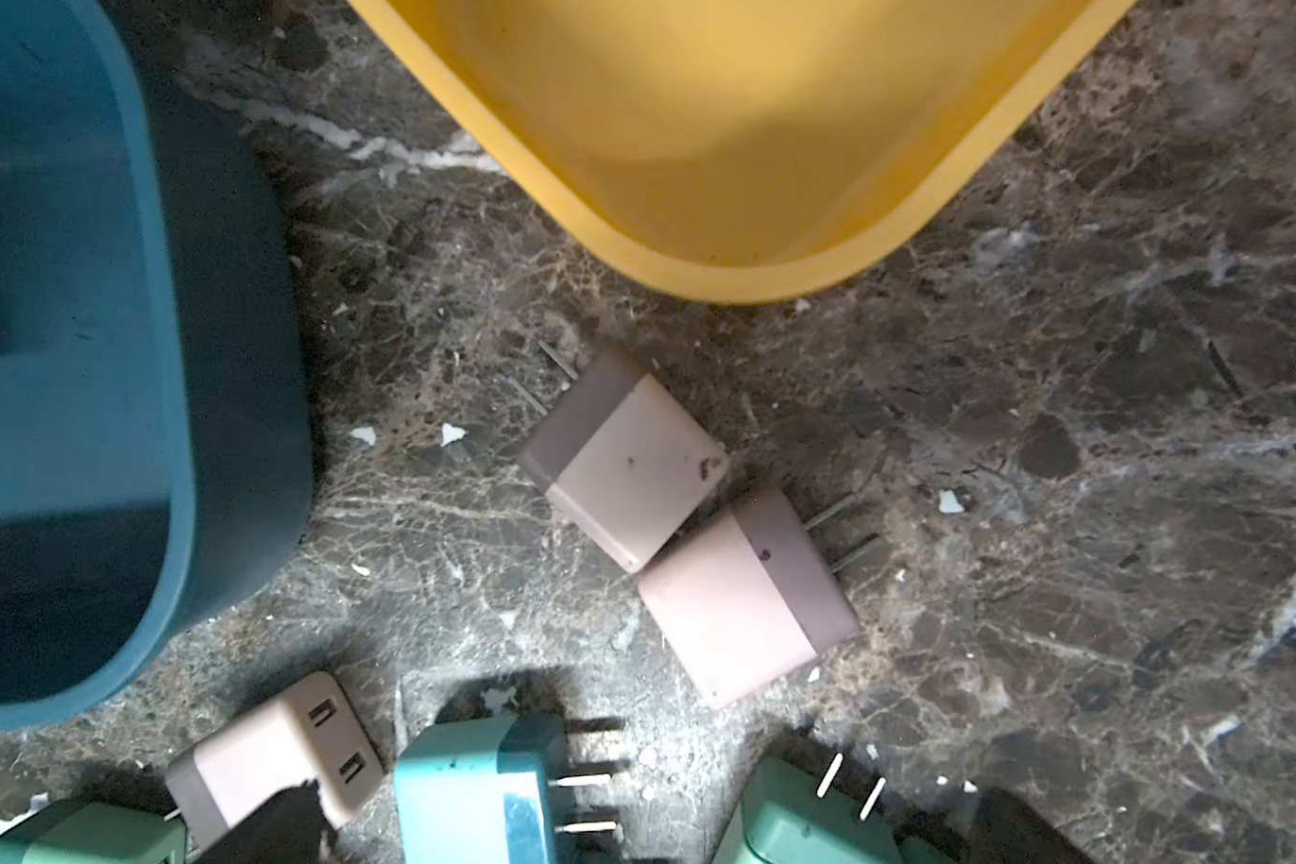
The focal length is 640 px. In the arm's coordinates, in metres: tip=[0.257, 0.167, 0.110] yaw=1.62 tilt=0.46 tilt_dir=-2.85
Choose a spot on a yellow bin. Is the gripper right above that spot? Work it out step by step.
Yellow bin: at (743, 60)
Where the gripper would land: (674, 651)
Error right in the picture ~ 0.017 m
Error up in the picture ~ 0.152 m
Picture right, in the arm's axes = (cos(yaw), sin(yaw)) = (cos(1.62), sin(1.62)) = (-0.049, 0.999)
Picture up, in the arm's axes = (-sin(yaw), cos(yaw)) = (-0.999, -0.049)
Move = error right * picture right + error up * picture up = 0.017 * (-0.049, 0.999) + 0.152 * (-0.999, -0.049) = (-0.153, 0.010) m
Target = tip + move = (0.257, 0.167) + (-0.153, 0.010) = (0.104, 0.177) m
Distance to move = sqrt((-0.153)**2 + 0.010**2) = 0.153 m
Lined up (within 0.02 m)? 0.153 >= 0.02, so no
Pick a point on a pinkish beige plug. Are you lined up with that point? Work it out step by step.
Pinkish beige plug: at (750, 608)
Where the gripper would land: (674, 651)
Error right in the picture ~ 0.020 m
Error up in the picture ~ 0.012 m
Picture right, in the arm's axes = (cos(yaw), sin(yaw)) = (cos(1.62), sin(1.62)) = (-0.049, 0.999)
Picture up, in the arm's axes = (-sin(yaw), cos(yaw)) = (-0.999, -0.049)
Move = error right * picture right + error up * picture up = 0.020 * (-0.049, 0.999) + 0.012 * (-0.999, -0.049) = (-0.013, 0.019) m
Target = tip + move = (0.257, 0.167) + (-0.013, 0.019) = (0.244, 0.186) m
Distance to move = sqrt((-0.013)**2 + 0.019**2) = 0.023 m
Lined up (within 0.02 m)? 0.023 >= 0.02, so no
